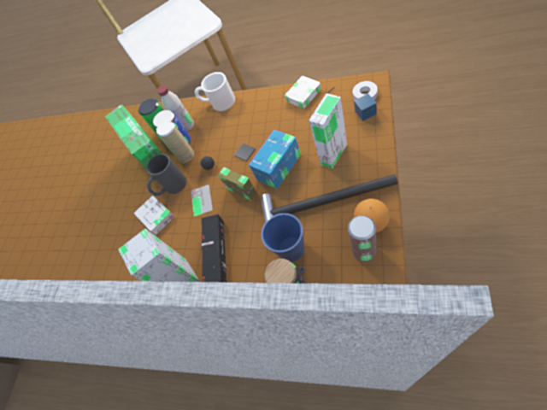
depth order the can at 175,142 vs the surface at 365,189 - farther: can at 175,142
the mug at 219,96 z distance from camera (inches): 43.8
the surface at 354,221 camera range (inches): 28.5
the box at 302,92 depth (from camera) (inches): 42.4
